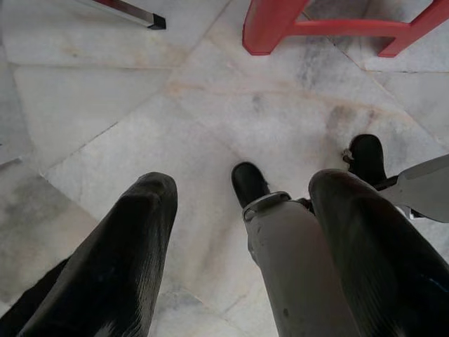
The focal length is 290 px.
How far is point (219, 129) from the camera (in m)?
0.635
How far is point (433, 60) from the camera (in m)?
0.630
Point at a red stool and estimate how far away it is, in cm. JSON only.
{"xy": [270, 21], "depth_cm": 46.7}
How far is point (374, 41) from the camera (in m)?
0.620
